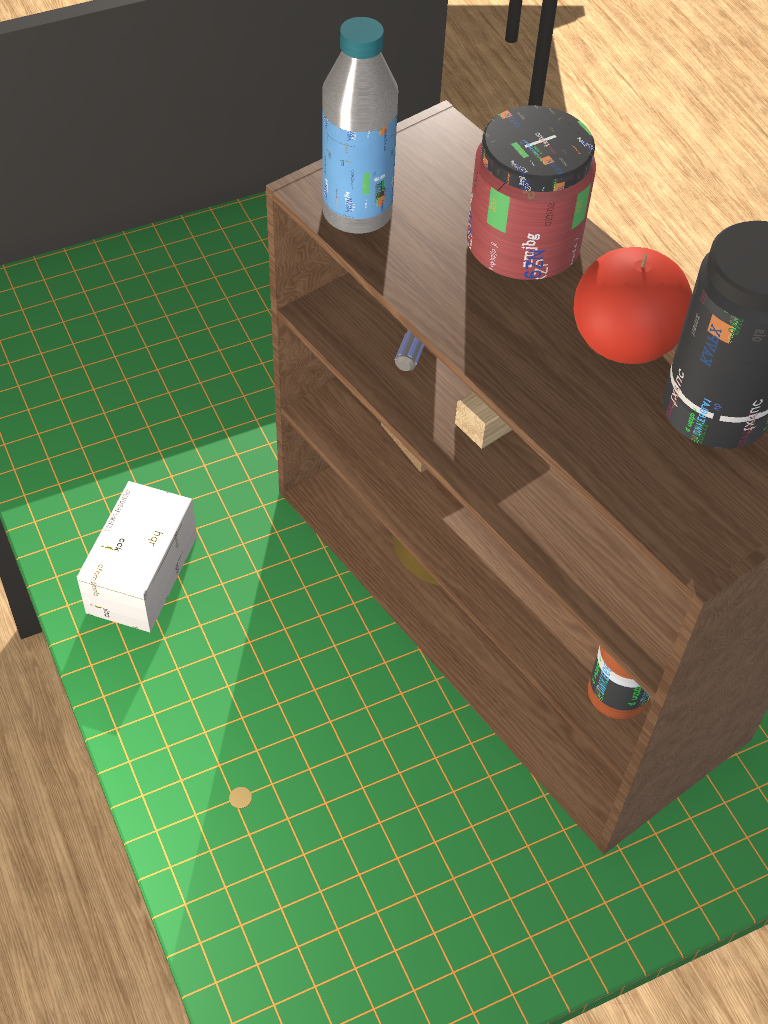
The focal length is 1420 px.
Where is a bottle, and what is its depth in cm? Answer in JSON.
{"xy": [359, 131], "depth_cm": 102.2}
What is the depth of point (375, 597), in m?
1.380
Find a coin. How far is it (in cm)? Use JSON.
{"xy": [240, 797], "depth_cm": 125.3}
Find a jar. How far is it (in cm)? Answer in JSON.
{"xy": [531, 192], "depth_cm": 100.7}
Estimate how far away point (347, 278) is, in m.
1.257
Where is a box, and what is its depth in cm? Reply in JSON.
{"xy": [138, 556], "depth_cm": 132.5}
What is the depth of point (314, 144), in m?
1.701
